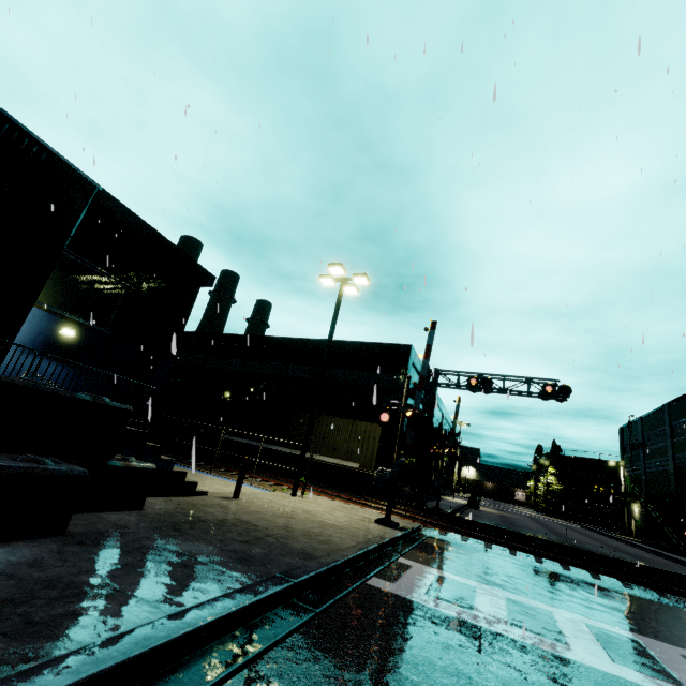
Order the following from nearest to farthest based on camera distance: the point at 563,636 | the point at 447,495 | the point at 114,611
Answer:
the point at 114,611, the point at 563,636, the point at 447,495

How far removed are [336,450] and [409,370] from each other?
354 inches

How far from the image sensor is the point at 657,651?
6004mm

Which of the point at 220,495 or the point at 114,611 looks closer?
the point at 114,611

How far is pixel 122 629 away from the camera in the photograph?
2893 mm

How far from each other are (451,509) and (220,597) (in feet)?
81.3

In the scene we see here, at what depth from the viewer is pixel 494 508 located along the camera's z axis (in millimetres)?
50375

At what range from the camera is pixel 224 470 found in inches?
690

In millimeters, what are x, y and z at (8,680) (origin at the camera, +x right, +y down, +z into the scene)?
(-2066, 2079, 2115)

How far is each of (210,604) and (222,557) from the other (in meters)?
1.61

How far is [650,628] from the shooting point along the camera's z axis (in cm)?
725

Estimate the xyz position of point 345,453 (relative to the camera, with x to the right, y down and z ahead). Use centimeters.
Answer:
(16, 651, 2014)

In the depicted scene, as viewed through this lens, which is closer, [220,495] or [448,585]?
[448,585]

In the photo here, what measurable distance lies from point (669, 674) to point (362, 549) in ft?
16.4

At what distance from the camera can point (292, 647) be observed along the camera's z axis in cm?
367

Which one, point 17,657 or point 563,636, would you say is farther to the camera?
point 563,636

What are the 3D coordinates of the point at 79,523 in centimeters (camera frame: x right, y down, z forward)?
(-400, 274, 521)

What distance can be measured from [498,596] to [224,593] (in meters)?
6.13

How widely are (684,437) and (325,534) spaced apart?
4401cm

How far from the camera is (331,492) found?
685 inches

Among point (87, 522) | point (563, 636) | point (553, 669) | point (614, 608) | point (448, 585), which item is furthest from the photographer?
point (614, 608)

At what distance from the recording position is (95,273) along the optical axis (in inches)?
631

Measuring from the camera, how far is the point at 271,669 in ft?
10.6
